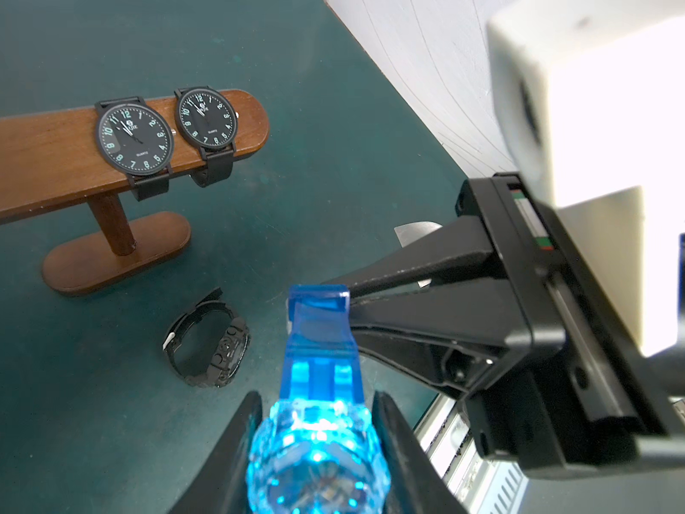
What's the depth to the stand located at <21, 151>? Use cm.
Close to 13.1 centimetres.

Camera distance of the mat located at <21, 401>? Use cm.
Maybe 20.1 centimetres.

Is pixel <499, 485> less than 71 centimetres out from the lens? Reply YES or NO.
YES

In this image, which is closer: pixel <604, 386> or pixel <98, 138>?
Pixel <604, 386>, by the look of it.

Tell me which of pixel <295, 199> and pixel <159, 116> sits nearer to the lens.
Looks like pixel <159, 116>.

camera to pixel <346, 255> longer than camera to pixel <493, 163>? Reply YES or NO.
NO

